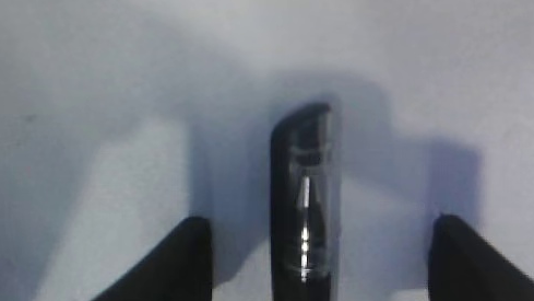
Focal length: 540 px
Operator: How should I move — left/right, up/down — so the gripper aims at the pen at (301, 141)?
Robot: Left by 4 mm; up by 30 mm.
